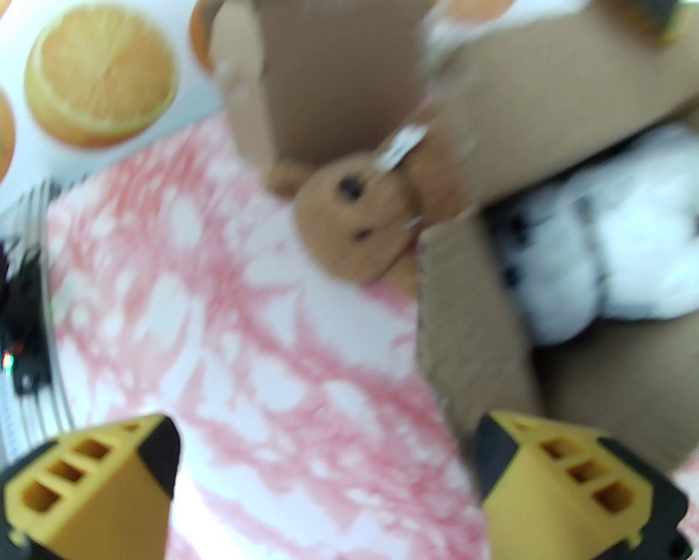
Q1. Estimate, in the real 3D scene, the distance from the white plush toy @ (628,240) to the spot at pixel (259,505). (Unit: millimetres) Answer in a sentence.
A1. distance from the white plush toy @ (628,240) to the spot at pixel (259,505) is roughly 320 millimetres

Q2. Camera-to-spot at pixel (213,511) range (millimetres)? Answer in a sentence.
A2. Looking through the camera, the spot at pixel (213,511) is about 234 millimetres away.

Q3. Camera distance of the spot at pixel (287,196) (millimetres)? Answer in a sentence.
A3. Relative to the camera, the spot at pixel (287,196) sits at a depth of 364 millimetres.

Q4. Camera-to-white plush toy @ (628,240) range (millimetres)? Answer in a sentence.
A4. By my estimate, the white plush toy @ (628,240) is 147 millimetres from the camera.

